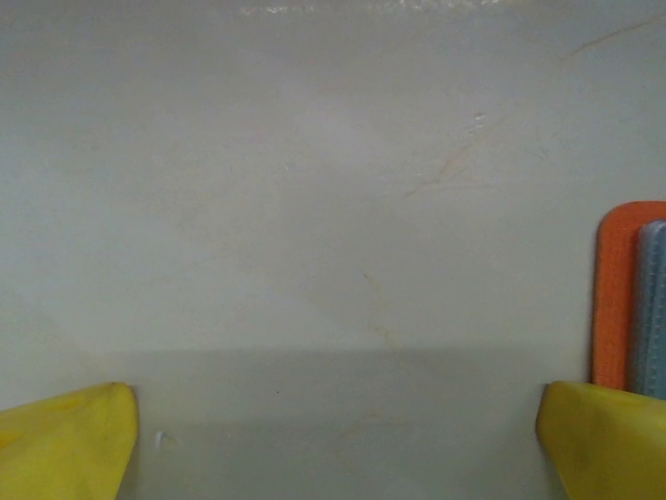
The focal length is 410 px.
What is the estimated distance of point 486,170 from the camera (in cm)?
8.8

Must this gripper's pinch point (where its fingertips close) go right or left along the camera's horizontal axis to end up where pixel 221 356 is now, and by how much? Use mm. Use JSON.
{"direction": "left", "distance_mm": 27}

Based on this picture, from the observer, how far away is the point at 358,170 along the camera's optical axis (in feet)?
0.291

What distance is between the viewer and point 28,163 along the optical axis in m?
0.091

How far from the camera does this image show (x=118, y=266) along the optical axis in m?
0.092

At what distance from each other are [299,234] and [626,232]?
2.79 inches

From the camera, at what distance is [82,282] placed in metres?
0.092

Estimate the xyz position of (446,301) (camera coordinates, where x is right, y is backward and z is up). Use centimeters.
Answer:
(2.5, -9.0, -1.1)

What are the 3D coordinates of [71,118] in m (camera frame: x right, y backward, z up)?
(-0.058, -0.090, 0.029)

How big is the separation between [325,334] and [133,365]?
4.5 cm

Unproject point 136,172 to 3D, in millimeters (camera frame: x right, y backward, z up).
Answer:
(-44, -90, 17)

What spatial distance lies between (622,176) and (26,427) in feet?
0.415

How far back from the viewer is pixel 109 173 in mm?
90

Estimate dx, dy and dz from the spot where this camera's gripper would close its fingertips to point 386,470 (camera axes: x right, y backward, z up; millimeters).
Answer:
(11, 0, -16)

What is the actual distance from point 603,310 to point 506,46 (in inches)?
2.39

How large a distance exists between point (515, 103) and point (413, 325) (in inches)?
2.06

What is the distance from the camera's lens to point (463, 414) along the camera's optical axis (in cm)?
9.2

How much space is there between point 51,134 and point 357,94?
0.068m

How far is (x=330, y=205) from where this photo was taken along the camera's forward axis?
0.293ft

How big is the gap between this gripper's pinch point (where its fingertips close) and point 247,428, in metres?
0.022

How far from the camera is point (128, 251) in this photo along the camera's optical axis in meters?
0.092
